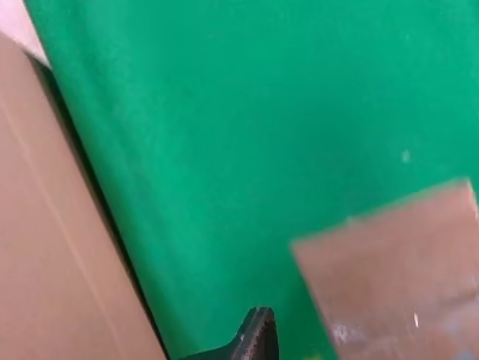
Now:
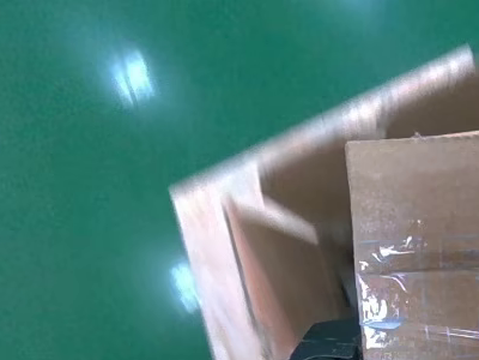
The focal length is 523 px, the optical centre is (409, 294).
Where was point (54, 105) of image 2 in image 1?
out of view
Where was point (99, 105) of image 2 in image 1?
out of view
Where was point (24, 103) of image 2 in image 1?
out of view
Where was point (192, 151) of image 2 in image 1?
out of view
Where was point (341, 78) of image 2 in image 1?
out of view
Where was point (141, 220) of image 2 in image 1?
out of view
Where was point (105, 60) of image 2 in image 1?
out of view
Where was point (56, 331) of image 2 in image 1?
out of view
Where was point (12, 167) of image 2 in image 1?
out of view
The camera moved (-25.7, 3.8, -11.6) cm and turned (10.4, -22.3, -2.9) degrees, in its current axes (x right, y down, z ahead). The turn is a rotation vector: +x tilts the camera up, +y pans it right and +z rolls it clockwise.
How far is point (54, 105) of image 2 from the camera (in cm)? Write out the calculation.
In image 1: out of view, so can't triangulate
Depth ≈ 63.4 cm
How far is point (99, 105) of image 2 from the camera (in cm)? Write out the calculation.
In image 1: out of view, so can't triangulate
Depth ≈ 62.2 cm
